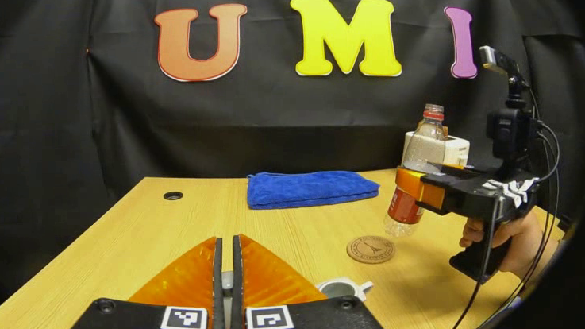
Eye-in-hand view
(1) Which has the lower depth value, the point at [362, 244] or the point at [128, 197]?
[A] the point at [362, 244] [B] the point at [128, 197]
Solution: [A] the point at [362, 244]
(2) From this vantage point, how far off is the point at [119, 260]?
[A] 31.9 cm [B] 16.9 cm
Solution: [A] 31.9 cm
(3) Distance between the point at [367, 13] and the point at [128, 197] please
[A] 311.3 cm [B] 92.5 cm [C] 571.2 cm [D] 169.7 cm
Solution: [B] 92.5 cm
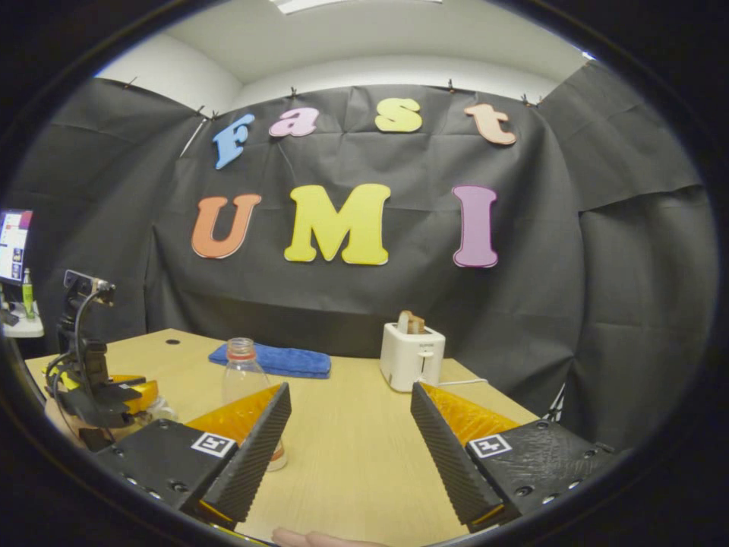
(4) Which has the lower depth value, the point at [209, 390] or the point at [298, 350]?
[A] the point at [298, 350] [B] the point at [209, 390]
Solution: [B] the point at [209, 390]
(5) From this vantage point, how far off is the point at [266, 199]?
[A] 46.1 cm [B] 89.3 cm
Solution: [B] 89.3 cm
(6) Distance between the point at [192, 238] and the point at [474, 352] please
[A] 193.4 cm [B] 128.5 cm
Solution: [B] 128.5 cm
